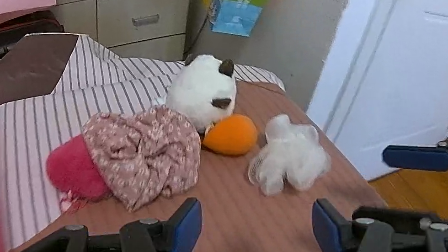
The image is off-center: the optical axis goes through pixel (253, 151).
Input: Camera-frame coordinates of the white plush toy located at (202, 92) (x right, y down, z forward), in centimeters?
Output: (-4.9, -3.3, 33.1)
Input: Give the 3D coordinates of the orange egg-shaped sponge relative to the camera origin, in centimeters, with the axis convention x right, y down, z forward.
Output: (-2.0, 0.9, 33.1)
